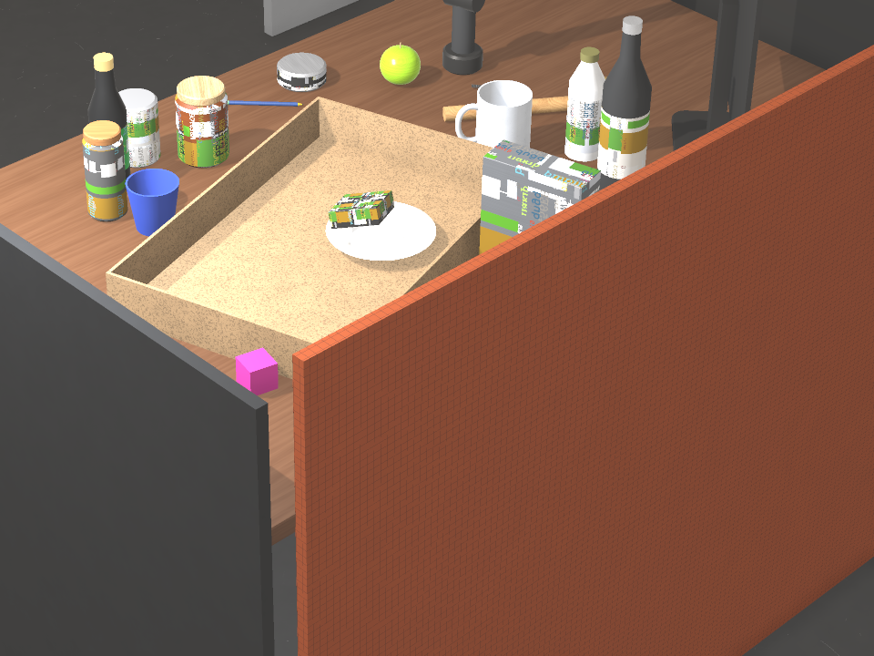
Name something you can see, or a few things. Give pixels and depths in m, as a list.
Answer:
- bottle (625, 110): 3.516 m
- can (301, 72): 3.859 m

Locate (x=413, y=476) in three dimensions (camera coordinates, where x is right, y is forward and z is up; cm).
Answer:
(-3.0, 293.5, -19.3)

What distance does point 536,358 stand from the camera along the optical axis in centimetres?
302.3

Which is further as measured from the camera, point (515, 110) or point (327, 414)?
point (515, 110)

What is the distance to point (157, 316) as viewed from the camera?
3.270 m

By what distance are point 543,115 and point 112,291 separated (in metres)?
0.898

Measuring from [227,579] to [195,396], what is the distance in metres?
0.282

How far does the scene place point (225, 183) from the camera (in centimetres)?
350.7

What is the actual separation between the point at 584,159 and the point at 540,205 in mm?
427

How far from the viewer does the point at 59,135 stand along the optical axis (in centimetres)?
526.0

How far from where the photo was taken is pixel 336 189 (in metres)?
3.612

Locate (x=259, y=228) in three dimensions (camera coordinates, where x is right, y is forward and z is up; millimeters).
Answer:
(-275, 3516, 155)

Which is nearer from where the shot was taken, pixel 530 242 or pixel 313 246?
pixel 530 242

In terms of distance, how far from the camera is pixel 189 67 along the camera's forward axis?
5.537m

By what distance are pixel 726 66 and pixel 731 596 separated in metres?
0.874

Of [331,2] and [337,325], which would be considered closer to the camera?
[337,325]

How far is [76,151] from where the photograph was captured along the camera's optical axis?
3697mm

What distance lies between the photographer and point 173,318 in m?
3.256
